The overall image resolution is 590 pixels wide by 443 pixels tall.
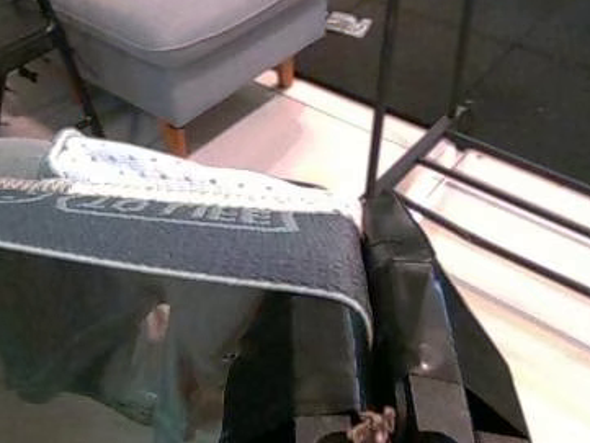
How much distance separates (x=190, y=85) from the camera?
112.3 cm

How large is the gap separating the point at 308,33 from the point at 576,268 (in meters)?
0.675

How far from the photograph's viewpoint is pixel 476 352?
0.072 metres

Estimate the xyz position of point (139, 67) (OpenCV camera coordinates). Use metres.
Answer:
(-0.266, -0.262, 1.109)

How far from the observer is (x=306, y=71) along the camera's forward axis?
1528 mm

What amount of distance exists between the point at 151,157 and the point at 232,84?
1.152m

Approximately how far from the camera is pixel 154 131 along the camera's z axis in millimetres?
1356

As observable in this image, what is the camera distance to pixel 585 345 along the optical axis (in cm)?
100.8

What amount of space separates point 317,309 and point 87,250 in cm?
2.7

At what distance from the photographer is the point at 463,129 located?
134.5 centimetres

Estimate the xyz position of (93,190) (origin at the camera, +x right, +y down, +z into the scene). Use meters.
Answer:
(-0.028, -0.004, 0.091)

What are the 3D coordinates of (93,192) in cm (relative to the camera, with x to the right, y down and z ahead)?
(-2.7, -0.4, 9.0)

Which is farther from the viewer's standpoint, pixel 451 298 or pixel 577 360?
pixel 577 360

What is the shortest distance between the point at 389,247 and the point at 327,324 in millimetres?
14

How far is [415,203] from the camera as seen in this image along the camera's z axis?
118.7cm

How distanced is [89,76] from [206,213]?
1.241m

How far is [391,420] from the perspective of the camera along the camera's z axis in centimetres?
6.9

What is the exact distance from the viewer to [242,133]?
1.365 m

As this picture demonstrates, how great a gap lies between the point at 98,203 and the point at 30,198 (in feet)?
0.033

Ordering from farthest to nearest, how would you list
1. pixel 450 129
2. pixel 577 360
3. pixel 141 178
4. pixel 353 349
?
1. pixel 450 129
2. pixel 577 360
3. pixel 141 178
4. pixel 353 349

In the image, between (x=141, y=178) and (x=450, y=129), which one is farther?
(x=450, y=129)

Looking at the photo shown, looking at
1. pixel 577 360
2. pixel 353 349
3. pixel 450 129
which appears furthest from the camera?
pixel 450 129
